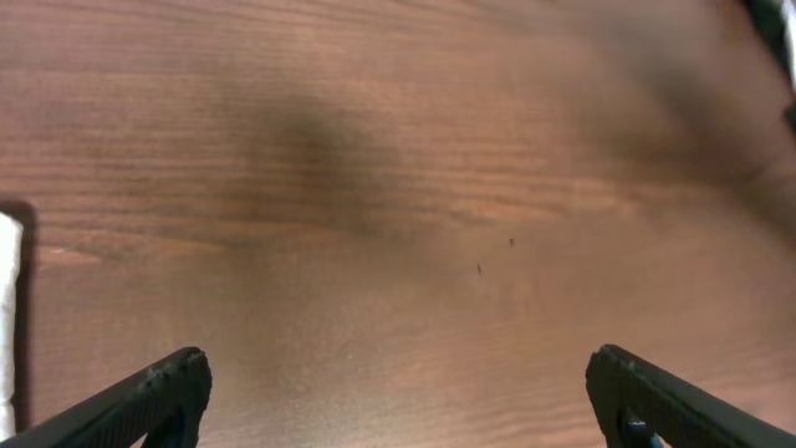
From the end effector fingertips to the white fabric at <9, 225> it is 26.2 centimetres.
